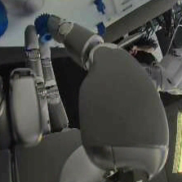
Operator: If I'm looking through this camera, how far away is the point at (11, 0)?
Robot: Maybe 6.7 cm.
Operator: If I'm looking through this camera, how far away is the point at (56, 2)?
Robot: Maybe 10.5 cm.
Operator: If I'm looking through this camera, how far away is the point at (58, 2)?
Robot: Maybe 10.6 cm.
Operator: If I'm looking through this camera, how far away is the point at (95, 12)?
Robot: Maybe 18.1 cm.
